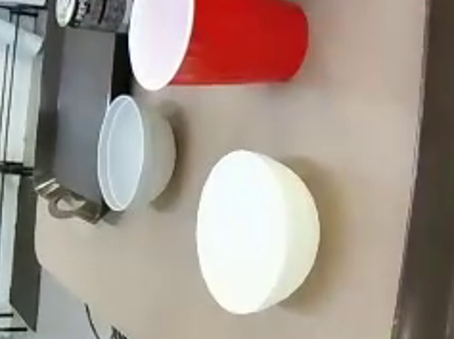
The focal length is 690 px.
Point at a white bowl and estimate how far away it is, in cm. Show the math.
Location: (257, 221)
Edge pixels: (257, 154), (257, 311)
Span in pixels = 311 − 154 = 157 px
Actual span ≈ 10.3 cm
Distance = focal length × actual span ÷ span in pixels = 690 × 10.3 ÷ 157 = 45.3 cm
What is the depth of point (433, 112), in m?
0.346
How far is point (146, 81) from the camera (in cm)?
48.3
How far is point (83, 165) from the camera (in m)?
0.865
